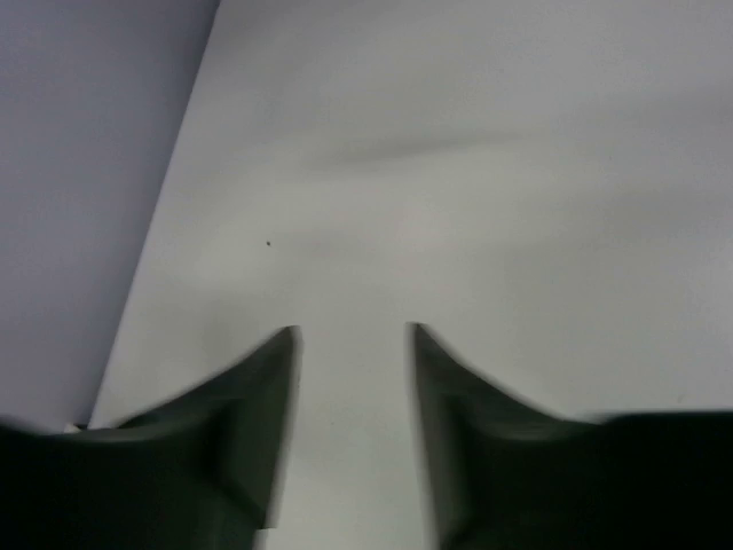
Give the 3D distance separating pixel (452, 486) and pixel (191, 40). (Unit: centimetres) Straight-line distance, pixel (452, 486) to pixel (191, 40): 86 cm.
Please tell me whether pixel (191, 40) or pixel (238, 474) is farther from the camera. Looking at pixel (191, 40) and pixel (238, 474), the one further back is pixel (191, 40).
From this vantage point, how far off is pixel (449, 186) (centimetres)? The camera is separated from pixel (449, 186) by 29 cm.
